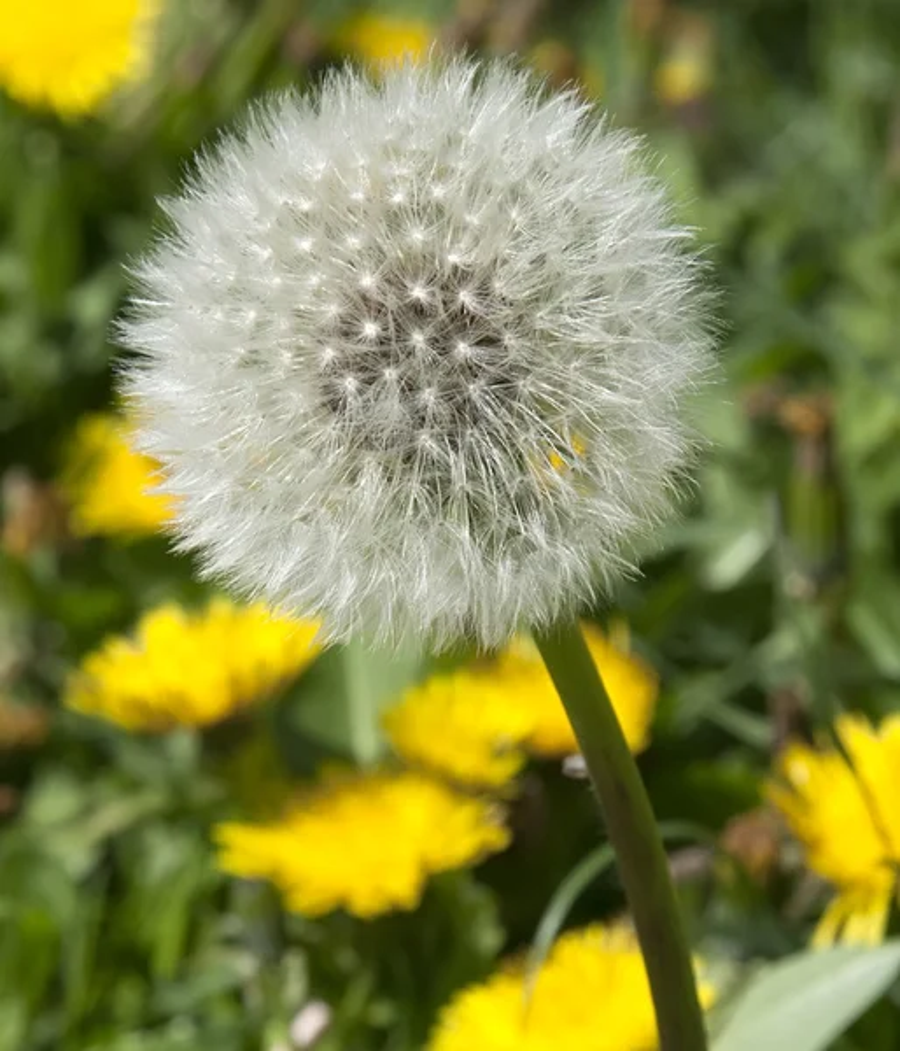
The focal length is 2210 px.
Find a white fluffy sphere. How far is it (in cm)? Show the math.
Position in the image: (417, 354)
Edges: (328, 633), (517, 70)
Apparent size = sqrt((517 - 328)^2 + (633 - 70)^2) = 594 px
Actual size ≈ 5.2 cm
Distance from the camera = focal length * actual size / apparent size = 2210 * 5.2 / 594 = 19.3 cm
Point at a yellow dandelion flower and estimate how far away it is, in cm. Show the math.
Position in the image: (363, 841)
Edges: (219, 862), (499, 820)
Apparent size = sqrt((499 - 219)^2 + (862 - 820)^2) = 283 px
Actual size ≈ 3.3 cm
Distance from the camera = focal length * actual size / apparent size = 2210 * 3.3 / 283 = 25.8 cm
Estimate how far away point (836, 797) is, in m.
0.25
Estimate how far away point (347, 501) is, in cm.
19.0
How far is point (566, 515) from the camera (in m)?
0.19
